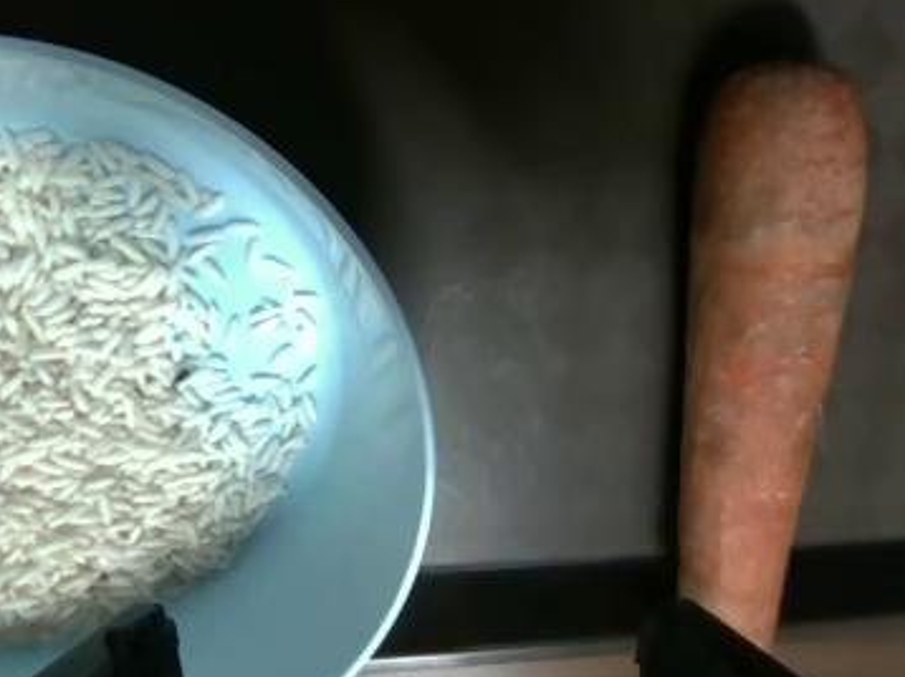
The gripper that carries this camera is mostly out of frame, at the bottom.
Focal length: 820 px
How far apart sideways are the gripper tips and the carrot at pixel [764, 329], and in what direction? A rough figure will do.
Something like 6 cm right.
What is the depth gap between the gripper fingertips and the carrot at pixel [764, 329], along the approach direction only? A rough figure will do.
Around 6 cm forward.
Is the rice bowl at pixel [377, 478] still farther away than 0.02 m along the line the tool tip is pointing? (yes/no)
yes
